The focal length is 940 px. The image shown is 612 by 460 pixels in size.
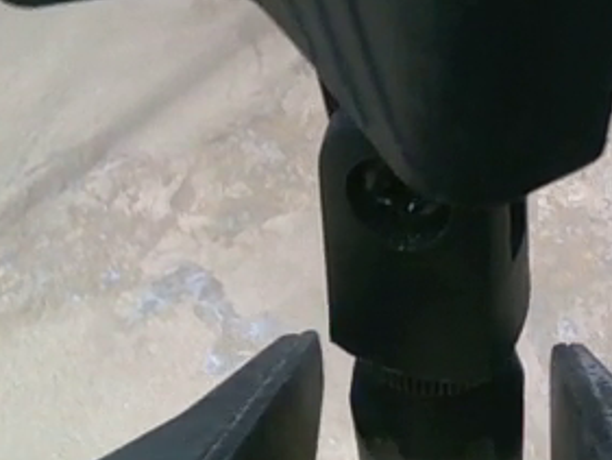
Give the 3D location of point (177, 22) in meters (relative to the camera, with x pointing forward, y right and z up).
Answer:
(0.469, -0.060, 0.100)

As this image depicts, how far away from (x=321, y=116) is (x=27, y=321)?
0.465 feet

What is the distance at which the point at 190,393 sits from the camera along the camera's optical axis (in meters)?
0.308

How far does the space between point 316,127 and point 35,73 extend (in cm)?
13.8

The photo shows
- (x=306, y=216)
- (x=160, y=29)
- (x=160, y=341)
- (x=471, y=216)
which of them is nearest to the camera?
(x=471, y=216)

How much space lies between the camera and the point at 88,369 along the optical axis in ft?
1.053

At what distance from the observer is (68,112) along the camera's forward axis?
1.393 ft

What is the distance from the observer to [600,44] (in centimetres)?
5.9

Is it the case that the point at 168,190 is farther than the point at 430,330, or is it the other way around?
the point at 168,190

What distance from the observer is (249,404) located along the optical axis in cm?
11.4

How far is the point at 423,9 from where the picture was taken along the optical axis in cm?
5.9

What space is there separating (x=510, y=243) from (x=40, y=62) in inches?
15.39

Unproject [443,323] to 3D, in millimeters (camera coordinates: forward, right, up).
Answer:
(102, 15, -10)

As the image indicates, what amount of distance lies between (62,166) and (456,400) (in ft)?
1.020

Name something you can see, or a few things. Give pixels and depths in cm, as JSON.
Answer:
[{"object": "round-base mic stand", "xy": [427, 269], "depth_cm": 9.7}]

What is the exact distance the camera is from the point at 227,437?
10.3 cm

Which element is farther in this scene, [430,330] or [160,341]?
[160,341]

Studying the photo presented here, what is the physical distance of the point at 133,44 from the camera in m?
0.458
